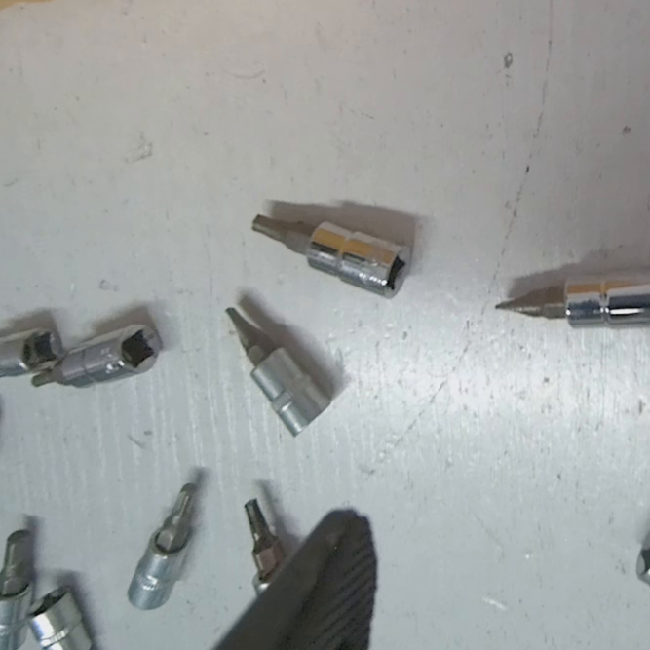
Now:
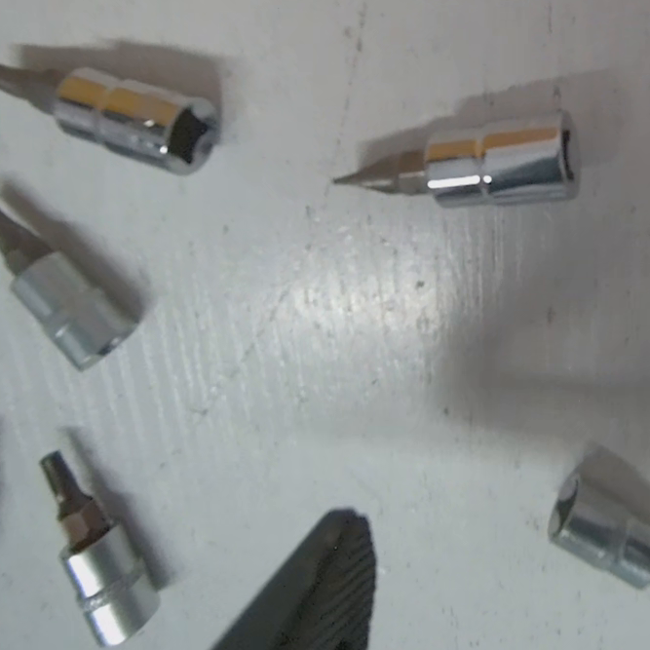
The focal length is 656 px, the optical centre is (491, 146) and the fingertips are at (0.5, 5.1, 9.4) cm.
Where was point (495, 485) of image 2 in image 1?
[593, 536]
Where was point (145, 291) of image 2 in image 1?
[338, 378]
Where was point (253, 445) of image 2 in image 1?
[407, 499]
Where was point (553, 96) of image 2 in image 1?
[649, 253]
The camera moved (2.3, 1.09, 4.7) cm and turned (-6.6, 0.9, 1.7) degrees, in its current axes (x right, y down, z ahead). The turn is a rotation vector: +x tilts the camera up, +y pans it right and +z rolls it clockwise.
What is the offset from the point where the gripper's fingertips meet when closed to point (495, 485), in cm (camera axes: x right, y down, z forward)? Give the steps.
Match in image 1: (593, 536)
Lens distortion: small
Corrected for the turn = (593, 536) rotated by (6.6, -0.9, -1.7) degrees = (587, 436)
Shift in x = 587 - 495 = 92 px
Pixels from centre = 587 - 491 = 96 px
Depth = (focal length * move right - pixels from centre * move ahead) / shift = (656 * 2.3 - 96 * 4.7) / 92 = (1508.8 - 451.2) / 92 = 1057.6 / 92 = 11.5 cm
Right of the camera ~ 0.1 cm
Down from the camera ~ 5.5 cm
Offset = (right, down, depth) - fingertips = (0.1, 5.5, 11.5) - (0.5, 5.1, 9.4) = (-0.4, 0.4, 2.1) cm
Would closing now pinch that exact spot? no
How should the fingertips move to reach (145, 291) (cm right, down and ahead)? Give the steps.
Match in image 1: (338, 378)
Lens distortion: small
Corrected for the turn = (338, 378) rotated by (6.6, -0.9, -1.7) degrees = (338, 301)
Shift in x = 338 - 145 = 193 px
Pixels from centre = 338 - 491 = -153 px
Depth = (focal length * move right - pixels from centre * move ahead) / shift = (656 * 2.3 - (-153) * 4.7) / 193 = (1508.8 - (-719.1)) / 193 = 2227.9 / 193 = 11.5 cm
Right of the camera ~ -6.1 cm
Down from the camera ~ 2.4 cm
Offset = (right, down, depth) - fingertips = (-6.1, 2.4, 11.5) - (0.5, 5.1, 9.4) = (-6.6, -2.7, 2.1) cm
Would closing now pinch that exact spot? no
